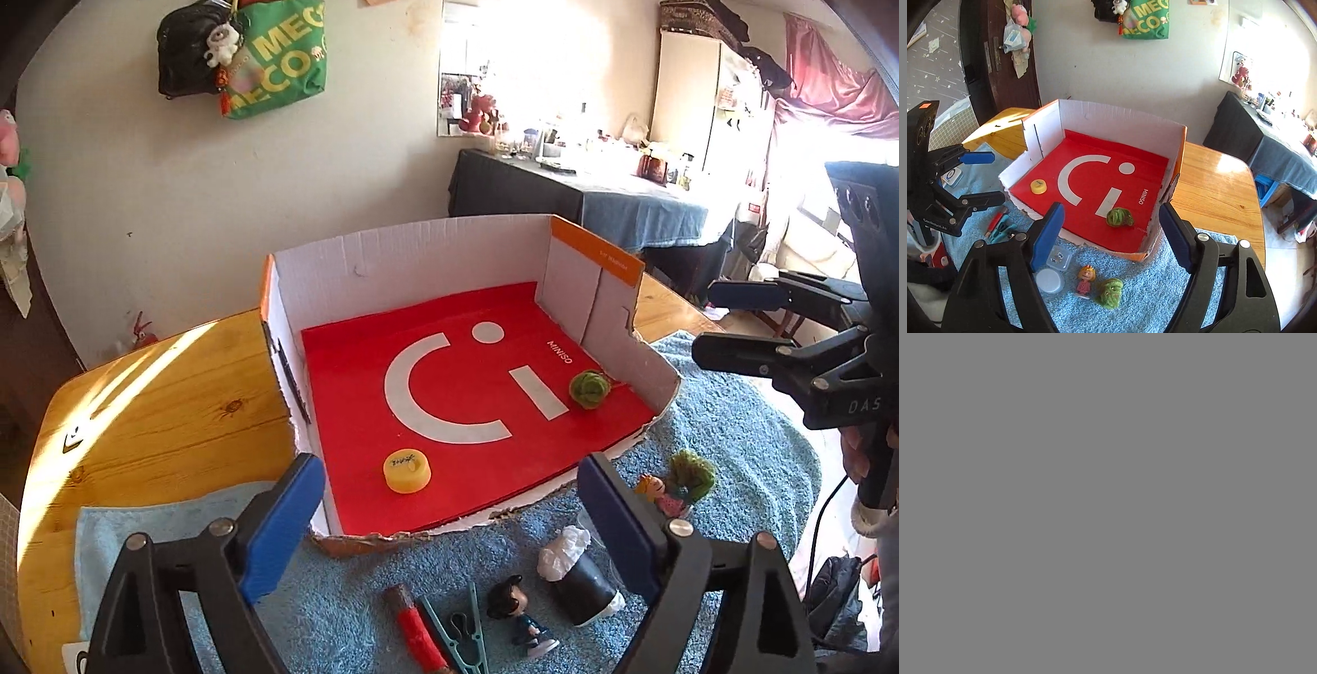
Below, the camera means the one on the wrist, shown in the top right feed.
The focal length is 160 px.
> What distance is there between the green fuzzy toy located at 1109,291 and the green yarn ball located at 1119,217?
0.102 m
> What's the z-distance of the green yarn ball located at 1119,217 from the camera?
0.207 m
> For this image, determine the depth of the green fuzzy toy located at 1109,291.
0.139 m
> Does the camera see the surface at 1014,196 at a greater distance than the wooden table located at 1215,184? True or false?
False
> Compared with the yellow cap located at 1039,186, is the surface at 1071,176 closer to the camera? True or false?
False
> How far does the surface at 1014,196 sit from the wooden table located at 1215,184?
0.416 m
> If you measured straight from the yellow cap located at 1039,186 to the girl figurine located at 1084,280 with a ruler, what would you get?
0.175 m
